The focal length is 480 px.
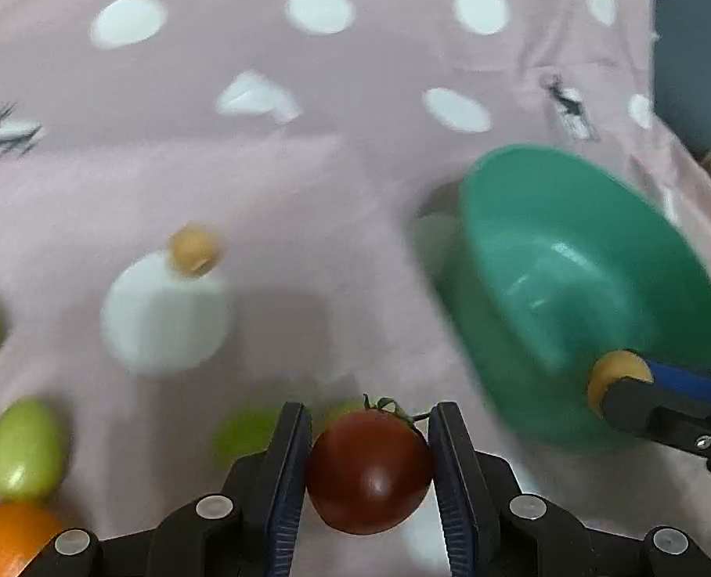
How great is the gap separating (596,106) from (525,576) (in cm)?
63.3

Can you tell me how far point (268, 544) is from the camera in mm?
73

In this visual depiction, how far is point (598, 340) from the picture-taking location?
1.028ft

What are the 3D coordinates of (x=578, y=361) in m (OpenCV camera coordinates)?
(0.149, 0.049, 0.297)

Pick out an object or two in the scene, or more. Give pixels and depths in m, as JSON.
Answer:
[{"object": "red tomato", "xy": [369, 481], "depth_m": 0.101}, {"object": "small tan fruit", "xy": [193, 250], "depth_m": 0.245}, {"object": "green bowl", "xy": [540, 258], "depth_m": 0.338}, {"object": "bed", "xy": [188, 86], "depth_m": 0.344}]

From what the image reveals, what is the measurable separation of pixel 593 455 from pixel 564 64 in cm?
49.2

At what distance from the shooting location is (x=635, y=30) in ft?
1.794

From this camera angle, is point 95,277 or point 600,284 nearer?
point 95,277

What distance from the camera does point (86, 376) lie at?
8.16 inches

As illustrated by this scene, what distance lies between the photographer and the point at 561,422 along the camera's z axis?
0.213 meters

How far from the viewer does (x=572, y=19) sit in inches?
19.99

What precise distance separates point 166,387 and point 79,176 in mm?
134

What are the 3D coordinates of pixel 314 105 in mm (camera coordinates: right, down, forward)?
(-34, -149, 373)

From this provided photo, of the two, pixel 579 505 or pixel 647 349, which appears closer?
pixel 579 505

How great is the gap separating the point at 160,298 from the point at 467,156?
28.3cm

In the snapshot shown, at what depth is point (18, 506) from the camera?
13.7 centimetres

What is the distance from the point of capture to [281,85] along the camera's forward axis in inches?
14.78

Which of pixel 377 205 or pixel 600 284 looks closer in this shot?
pixel 377 205
